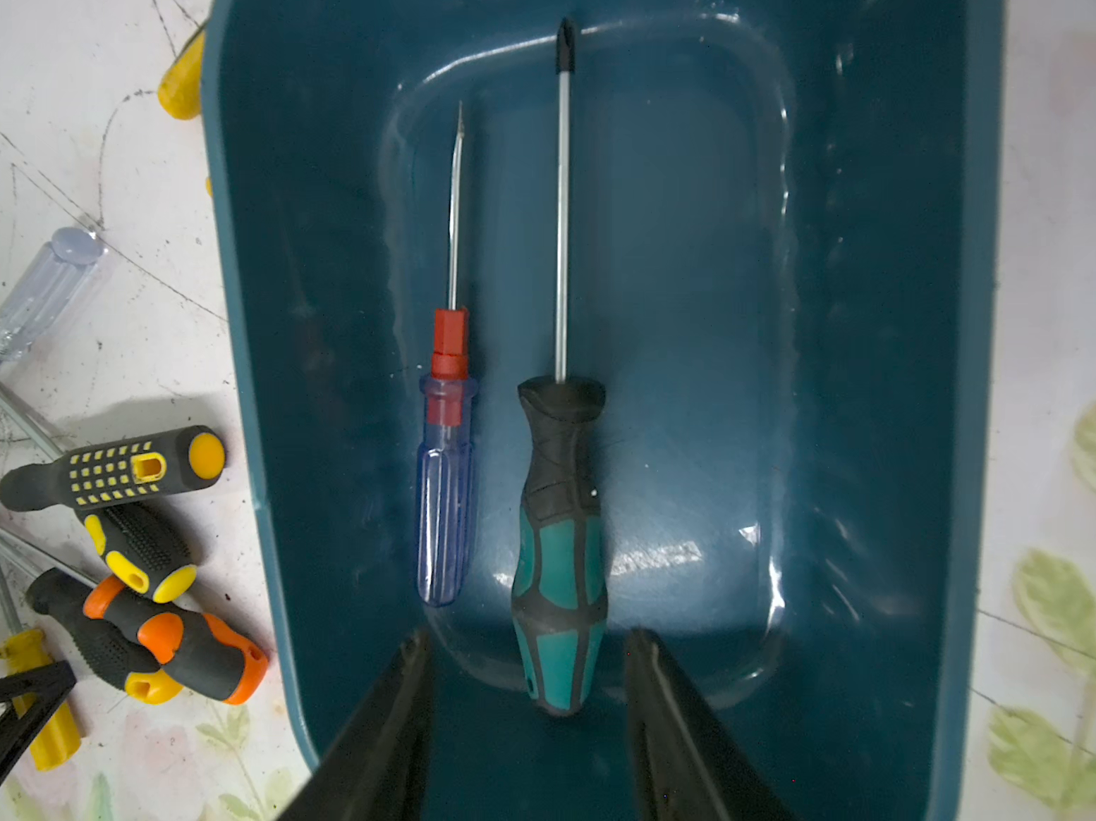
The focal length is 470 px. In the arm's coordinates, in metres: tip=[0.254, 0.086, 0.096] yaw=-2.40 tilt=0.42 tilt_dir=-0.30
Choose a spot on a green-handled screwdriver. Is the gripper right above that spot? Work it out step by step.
Green-handled screwdriver: at (561, 533)
Going straight down, the gripper lands at: (567, 544)
Error right in the image ≈ -0.003 m
Error up in the image ≈ 0.003 m
Image right, in the arm's axes = (cos(yaw), sin(yaw)) = (cos(-2.40), sin(-2.40)) = (-0.737, -0.675)
Image up, in the arm's axes = (-sin(yaw), cos(yaw)) = (0.675, -0.737)
Move = error right × image right + error up × image up = -0.003 × (-0.737, -0.675) + 0.003 × (0.675, -0.737) = (0.004, 0.000) m
New position = tip + move = (0.254, 0.086) + (0.004, 0.000) = (0.258, 0.086) m
Distance to move = √(0.004² + 0.000²) = 0.004 m
Lined up (within 0.02 m)? 0.004 < 0.02, so yes
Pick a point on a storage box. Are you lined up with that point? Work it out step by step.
Storage box: at (307, 343)
Going straight down, the gripper lands at: (567, 544)
Error right in the image ≈ -0.078 m
Error up in the image ≈ 0.058 m
Image right, in the arm's axes = (cos(yaw), sin(yaw)) = (cos(-2.40), sin(-2.40)) = (-0.737, -0.675)
Image up, in the arm's axes = (-sin(yaw), cos(yaw)) = (0.675, -0.737)
Move = error right × image right + error up × image up = -0.078 × (-0.737, -0.675) + 0.058 × (0.675, -0.737) = (0.097, 0.010) m
New position = tip + move = (0.254, 0.086) + (0.097, 0.010) = (0.351, 0.096) m
Distance to move = √(0.097² + 0.010²) = 0.098 m
Lined up (within 0.02 m)? 0.098 ≥ 0.02, so no
